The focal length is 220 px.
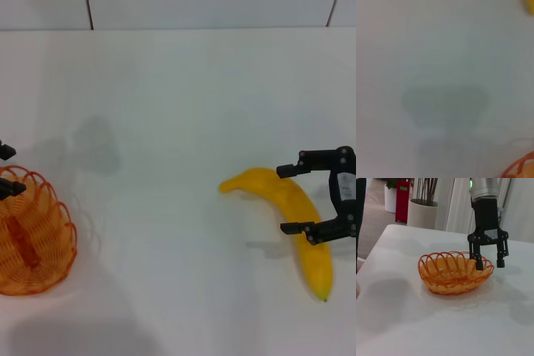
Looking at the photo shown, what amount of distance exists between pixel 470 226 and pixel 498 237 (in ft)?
4.584

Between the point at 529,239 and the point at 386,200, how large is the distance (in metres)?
2.723

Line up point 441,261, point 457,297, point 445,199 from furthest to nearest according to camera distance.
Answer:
point 445,199 → point 441,261 → point 457,297

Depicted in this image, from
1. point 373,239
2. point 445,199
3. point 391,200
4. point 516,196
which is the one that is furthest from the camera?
point 391,200

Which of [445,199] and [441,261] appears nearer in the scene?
[441,261]

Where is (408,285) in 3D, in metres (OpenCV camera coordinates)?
(-0.075, 0.038, 0.463)

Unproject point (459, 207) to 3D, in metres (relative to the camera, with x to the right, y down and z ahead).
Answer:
(0.116, -0.486, 1.822)

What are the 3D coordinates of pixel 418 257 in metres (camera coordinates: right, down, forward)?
(-0.071, -0.026, 0.595)

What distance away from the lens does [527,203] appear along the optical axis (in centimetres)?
129.9

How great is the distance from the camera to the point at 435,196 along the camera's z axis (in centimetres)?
234.1

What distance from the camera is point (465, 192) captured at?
5.738 feet

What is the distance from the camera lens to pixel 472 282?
0.437m

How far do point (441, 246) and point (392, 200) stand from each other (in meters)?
2.952

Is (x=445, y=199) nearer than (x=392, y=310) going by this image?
No

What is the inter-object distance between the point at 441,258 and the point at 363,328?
9.72 inches

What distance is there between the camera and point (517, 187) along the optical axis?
145.7cm

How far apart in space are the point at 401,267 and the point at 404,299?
127 mm

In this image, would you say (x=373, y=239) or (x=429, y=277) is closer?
(x=429, y=277)

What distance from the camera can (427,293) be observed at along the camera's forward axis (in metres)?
0.446

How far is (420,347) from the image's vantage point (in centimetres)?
32.1

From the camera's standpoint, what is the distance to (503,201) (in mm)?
1647

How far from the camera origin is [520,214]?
4.531 ft

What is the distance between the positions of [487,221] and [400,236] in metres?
0.353
